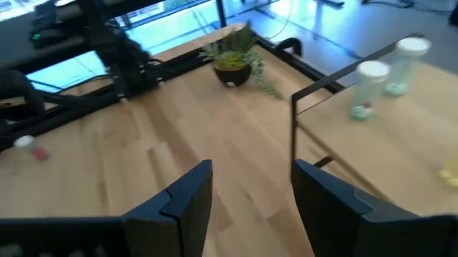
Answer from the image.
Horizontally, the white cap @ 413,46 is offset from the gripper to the right.
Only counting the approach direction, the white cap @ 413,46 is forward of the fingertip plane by 151 millimetres.
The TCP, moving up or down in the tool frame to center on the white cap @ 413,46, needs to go 52 millimetres up.
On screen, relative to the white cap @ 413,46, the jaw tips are lower.
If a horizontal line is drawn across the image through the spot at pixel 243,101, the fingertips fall below it.
